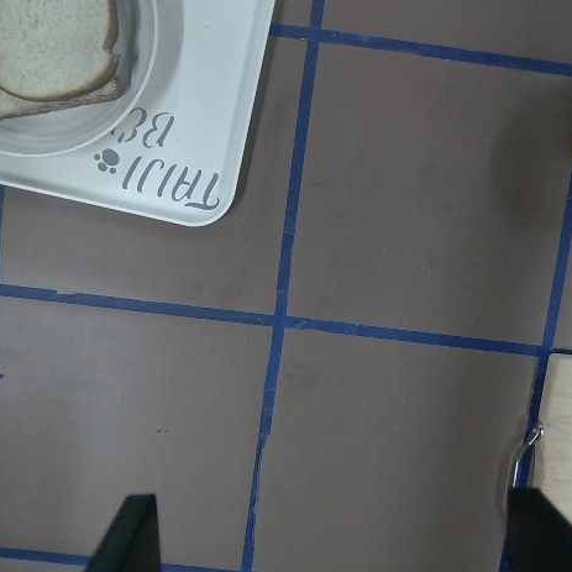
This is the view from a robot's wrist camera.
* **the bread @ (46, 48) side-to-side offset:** left 19.8 cm
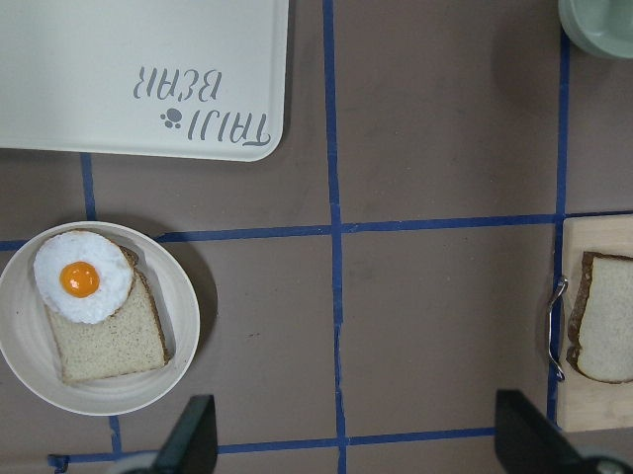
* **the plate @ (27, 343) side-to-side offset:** left 30.9 cm
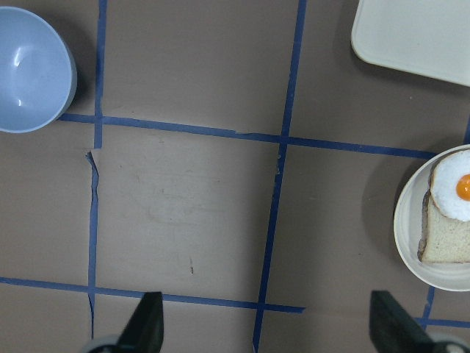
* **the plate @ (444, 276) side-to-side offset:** right 26.9 cm
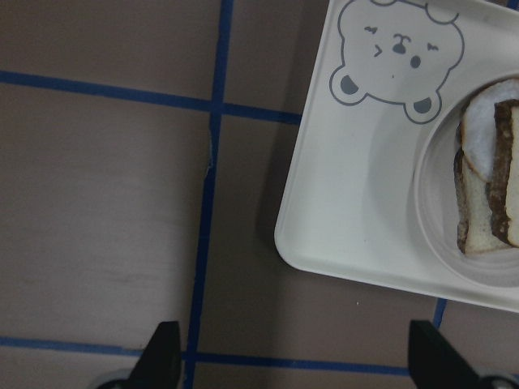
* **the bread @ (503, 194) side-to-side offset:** right 18.6 cm
